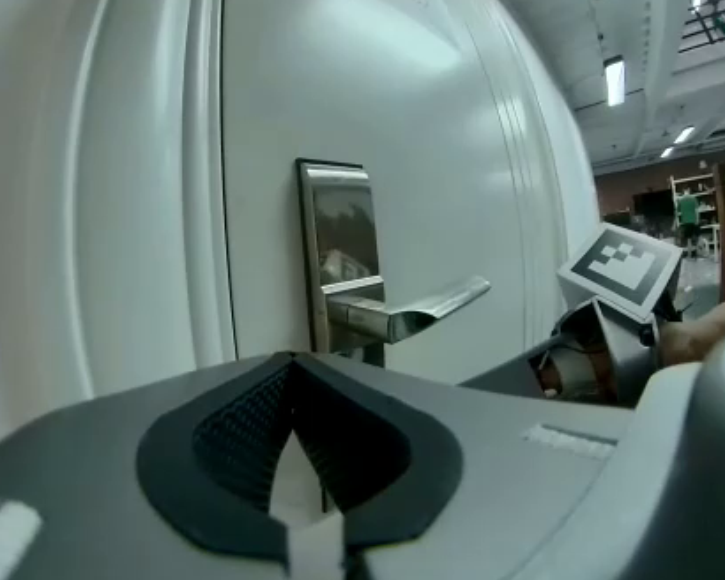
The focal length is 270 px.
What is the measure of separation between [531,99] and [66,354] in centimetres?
112.1

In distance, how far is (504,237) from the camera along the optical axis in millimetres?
455

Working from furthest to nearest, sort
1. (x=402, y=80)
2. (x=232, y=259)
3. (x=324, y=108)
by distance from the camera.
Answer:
1. (x=402, y=80)
2. (x=324, y=108)
3. (x=232, y=259)

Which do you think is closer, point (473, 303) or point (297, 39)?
point (297, 39)

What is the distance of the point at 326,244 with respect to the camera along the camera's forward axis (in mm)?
196

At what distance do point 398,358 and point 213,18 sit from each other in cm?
34.3

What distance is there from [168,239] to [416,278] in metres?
0.231

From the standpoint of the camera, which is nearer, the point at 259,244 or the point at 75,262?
the point at 75,262

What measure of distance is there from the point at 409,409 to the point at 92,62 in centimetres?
22.4

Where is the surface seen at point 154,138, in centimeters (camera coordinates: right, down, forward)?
(-11.5, -8.2, 10.4)

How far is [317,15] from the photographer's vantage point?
0.177 m

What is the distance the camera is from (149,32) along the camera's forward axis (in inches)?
3.21

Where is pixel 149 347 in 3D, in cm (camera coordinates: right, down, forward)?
(-11.3, 3.8, 12.0)

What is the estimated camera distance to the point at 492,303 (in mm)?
424

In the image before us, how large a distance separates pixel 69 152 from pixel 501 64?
87.8 cm

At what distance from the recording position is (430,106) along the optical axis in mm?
300

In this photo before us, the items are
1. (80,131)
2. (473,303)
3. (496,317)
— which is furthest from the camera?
(496,317)

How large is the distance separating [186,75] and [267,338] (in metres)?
0.191

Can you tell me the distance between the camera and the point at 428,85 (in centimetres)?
30.0

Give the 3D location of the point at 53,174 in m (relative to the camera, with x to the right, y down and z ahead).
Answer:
(-0.152, -0.050, 0.069)

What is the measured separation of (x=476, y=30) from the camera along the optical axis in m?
0.460

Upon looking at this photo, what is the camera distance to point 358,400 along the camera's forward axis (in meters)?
0.083
